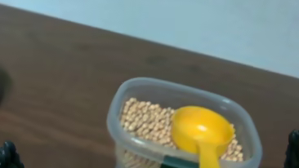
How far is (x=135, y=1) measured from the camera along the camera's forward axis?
21.83 inches

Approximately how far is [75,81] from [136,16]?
226 millimetres

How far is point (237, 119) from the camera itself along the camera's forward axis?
0.318 metres

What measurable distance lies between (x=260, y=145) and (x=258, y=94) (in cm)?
26.2

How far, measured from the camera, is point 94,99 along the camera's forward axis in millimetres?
396

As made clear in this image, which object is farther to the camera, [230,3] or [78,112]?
[230,3]

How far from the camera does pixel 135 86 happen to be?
0.321 metres

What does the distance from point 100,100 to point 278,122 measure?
0.992 ft

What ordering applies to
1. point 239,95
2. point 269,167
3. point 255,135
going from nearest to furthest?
point 255,135 < point 269,167 < point 239,95

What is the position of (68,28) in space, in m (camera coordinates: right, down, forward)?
(-0.179, -0.123, 0.575)

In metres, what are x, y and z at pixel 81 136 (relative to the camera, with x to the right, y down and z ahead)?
(-0.084, 0.065, 0.330)

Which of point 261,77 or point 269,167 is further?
point 261,77

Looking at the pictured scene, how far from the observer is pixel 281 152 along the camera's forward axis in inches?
15.36

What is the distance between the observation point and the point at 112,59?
500mm

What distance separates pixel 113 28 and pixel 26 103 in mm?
292

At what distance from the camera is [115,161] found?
31.0cm

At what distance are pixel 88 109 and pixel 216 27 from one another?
34.2 cm

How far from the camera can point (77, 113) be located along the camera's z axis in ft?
1.185

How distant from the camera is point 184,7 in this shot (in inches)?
21.79

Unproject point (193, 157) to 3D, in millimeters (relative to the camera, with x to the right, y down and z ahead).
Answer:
(40, 66, 243)

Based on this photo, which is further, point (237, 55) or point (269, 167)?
point (237, 55)

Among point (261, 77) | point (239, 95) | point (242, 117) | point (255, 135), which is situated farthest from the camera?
point (261, 77)

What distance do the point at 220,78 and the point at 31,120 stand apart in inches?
14.08
